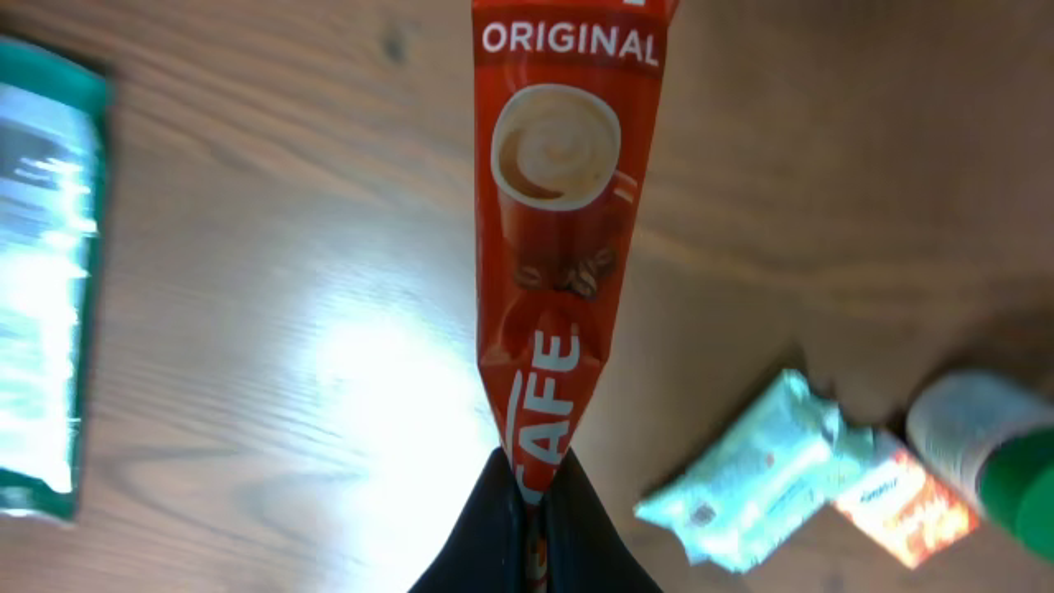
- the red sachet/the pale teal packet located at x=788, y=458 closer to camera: The red sachet.
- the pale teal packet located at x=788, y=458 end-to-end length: 12.9 centimetres.
